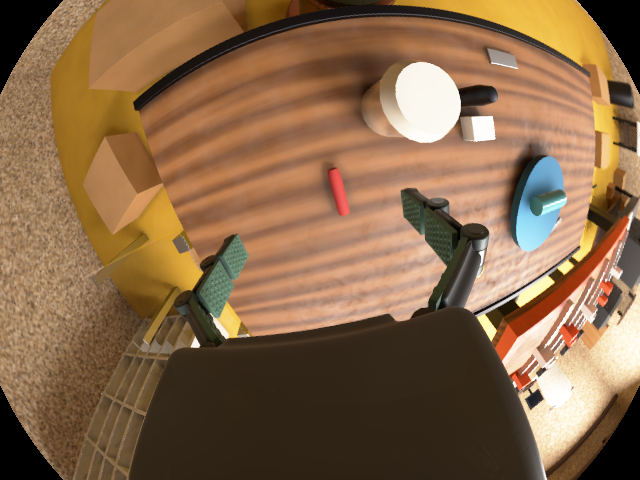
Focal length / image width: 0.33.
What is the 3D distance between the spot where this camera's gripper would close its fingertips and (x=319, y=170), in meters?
0.177

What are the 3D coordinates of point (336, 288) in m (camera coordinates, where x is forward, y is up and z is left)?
(0.427, -0.100, -0.034)

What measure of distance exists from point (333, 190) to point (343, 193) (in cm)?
1.6

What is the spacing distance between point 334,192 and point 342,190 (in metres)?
0.013

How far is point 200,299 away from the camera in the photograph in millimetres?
112

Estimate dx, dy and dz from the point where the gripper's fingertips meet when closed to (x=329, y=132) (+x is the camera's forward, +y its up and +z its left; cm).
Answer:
(12.2, 15.0, -1.5)

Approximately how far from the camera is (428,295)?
45.4 centimetres

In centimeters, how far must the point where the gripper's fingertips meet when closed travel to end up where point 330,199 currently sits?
18.0

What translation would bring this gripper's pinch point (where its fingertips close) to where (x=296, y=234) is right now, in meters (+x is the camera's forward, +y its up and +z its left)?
(0.198, -0.003, 0.040)

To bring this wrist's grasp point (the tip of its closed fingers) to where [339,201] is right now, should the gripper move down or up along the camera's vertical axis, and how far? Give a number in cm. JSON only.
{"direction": "up", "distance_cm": 4.7}

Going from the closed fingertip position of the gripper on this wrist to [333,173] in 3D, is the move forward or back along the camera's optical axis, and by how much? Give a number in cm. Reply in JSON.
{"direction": "forward", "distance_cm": 13.3}

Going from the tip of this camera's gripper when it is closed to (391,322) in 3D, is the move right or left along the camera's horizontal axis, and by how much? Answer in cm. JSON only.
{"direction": "right", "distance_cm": 1.8}

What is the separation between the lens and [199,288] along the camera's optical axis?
113mm

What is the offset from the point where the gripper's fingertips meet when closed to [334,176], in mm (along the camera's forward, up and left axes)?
(135, 82, -22)

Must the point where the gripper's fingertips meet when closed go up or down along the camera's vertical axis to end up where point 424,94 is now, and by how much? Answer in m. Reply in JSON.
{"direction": "up", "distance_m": 0.132}

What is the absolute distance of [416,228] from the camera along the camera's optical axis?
0.468 feet

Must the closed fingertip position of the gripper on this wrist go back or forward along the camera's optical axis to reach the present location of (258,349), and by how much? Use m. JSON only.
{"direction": "back", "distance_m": 0.122}

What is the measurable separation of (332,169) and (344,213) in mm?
72

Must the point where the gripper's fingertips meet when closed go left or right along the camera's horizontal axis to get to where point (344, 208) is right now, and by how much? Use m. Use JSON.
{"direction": "right", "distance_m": 0.039}

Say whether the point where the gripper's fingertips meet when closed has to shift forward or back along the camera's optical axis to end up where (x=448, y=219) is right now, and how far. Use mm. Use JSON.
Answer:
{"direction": "back", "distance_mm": 68}
